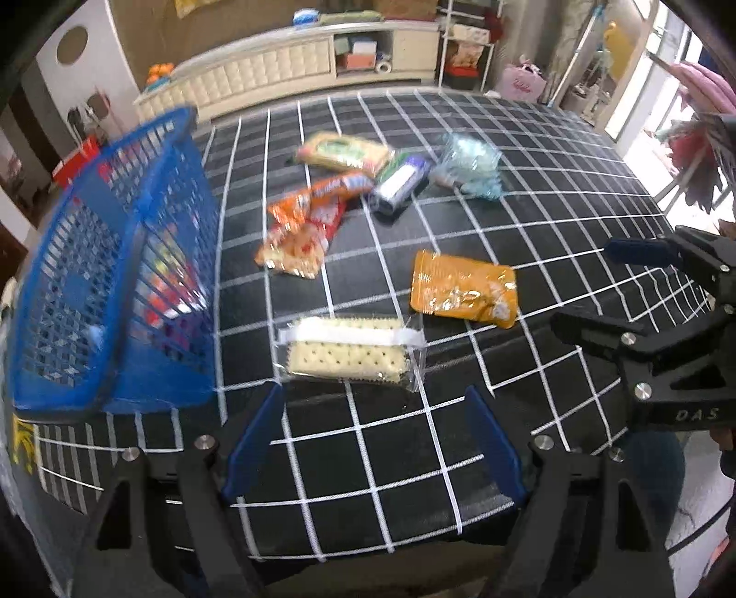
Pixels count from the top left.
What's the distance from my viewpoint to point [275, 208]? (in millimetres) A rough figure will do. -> 225 millimeters.
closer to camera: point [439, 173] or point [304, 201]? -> Point [304, 201].
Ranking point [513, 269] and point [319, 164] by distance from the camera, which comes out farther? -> Point [319, 164].
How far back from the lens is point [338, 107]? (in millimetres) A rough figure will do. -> 358 millimeters.
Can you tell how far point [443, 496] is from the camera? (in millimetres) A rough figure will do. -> 159 millimeters.
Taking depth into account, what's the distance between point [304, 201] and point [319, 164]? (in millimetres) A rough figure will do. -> 96 millimeters.
